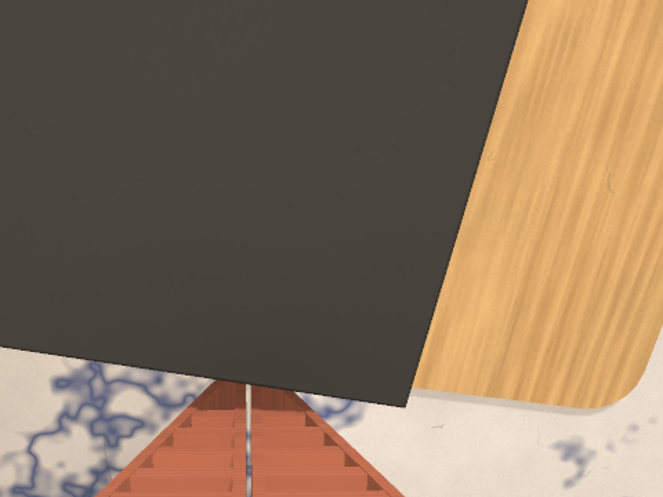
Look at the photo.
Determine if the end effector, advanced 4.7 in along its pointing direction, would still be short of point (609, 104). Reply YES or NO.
NO
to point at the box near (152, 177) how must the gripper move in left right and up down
Depth aside, aligning with the box near (152, 177) needs a move of 0.5 in to the left and 1.8 in up.
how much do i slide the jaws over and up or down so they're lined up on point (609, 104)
Getting the TCP in line with point (609, 104) takes 3.6 in to the right and 2.0 in up.
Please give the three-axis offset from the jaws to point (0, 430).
Expressed in the hand's own frame, the displacement to point (0, 430) is 2.8 in to the left, 1.6 in down and 2.0 in forward.
